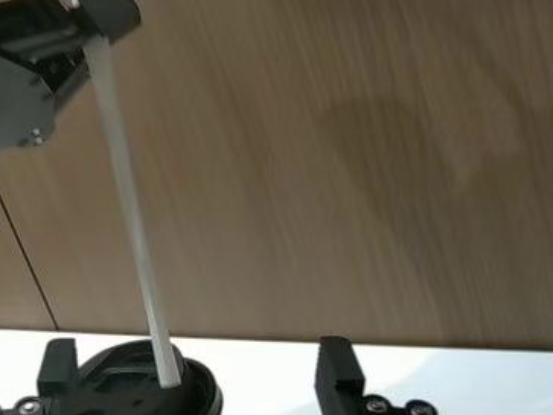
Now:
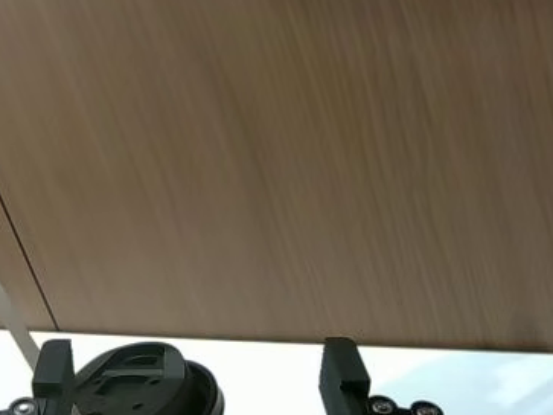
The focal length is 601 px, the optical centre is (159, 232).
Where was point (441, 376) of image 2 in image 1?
[441, 374]
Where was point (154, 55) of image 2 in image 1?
[154, 54]
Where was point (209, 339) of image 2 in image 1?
[208, 338]
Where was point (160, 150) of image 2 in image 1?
[160, 149]
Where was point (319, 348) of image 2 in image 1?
[316, 347]
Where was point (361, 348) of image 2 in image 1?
[359, 347]
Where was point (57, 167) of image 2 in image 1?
[56, 166]
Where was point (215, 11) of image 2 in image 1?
[214, 10]
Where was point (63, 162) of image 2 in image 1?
[62, 161]
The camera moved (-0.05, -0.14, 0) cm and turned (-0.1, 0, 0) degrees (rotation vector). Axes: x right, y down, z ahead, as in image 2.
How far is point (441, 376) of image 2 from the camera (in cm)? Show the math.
Match in image 1: (441, 374)
Lens distortion: small
With the camera's turn undone = (441, 374) rotated by (0.1, 0, 0) degrees = (441, 373)
Shift in y = 373 - 376 = -3 px, too small to triangulate
Estimated depth: about 36.6 cm
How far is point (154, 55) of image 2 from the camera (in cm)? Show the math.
Match in image 1: (154, 54)
Lens distortion: small
With the camera's turn undone = (154, 54) rotated by (0.1, 0, 0) degrees = (154, 53)
Shift in y = 53 - 55 = -2 px, too small to triangulate
Estimated depth: about 42.8 cm
